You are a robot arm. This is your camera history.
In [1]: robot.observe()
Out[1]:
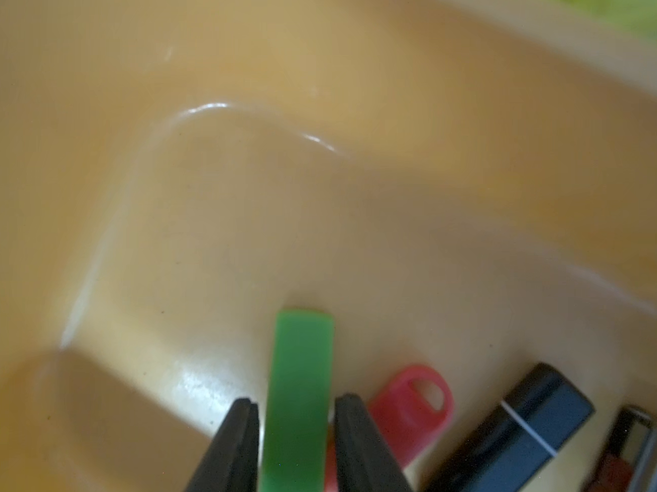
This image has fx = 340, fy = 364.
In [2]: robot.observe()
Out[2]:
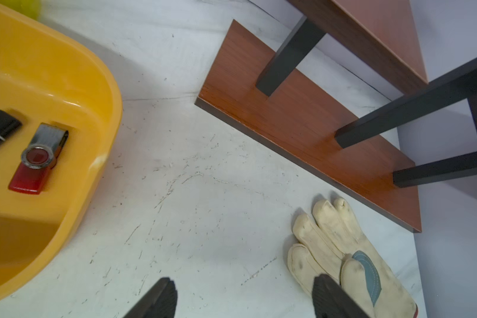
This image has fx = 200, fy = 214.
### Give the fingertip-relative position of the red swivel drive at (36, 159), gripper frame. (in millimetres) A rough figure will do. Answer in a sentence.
Move the gripper 165 millimeters to the left, 27 millimeters up and 81 millimeters forward.

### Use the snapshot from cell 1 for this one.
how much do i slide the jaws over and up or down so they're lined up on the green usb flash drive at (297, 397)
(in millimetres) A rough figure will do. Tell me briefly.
Adjust 0 millimeters to the right and 7 millimeters up.

